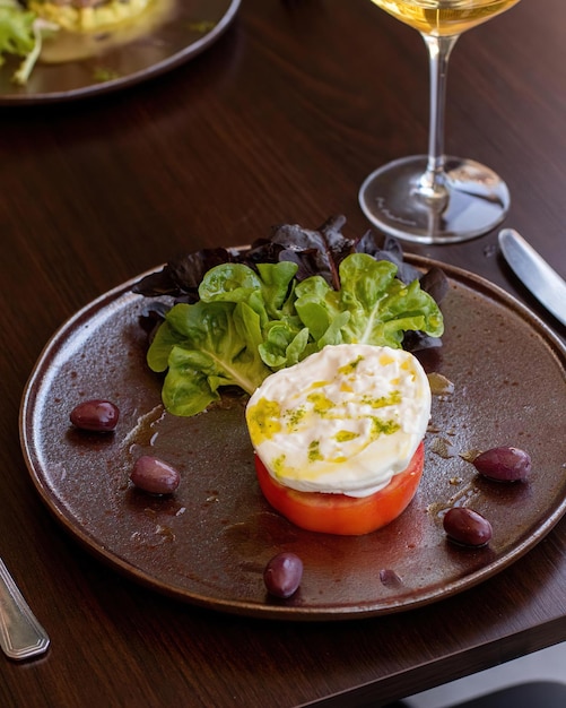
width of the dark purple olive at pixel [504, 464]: 14 millimeters
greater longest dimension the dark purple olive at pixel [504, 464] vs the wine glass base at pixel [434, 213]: the wine glass base
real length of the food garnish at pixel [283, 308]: 141 millimeters
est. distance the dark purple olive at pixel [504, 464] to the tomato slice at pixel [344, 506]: 77 millimeters
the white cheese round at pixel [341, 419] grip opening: 79 millimeters
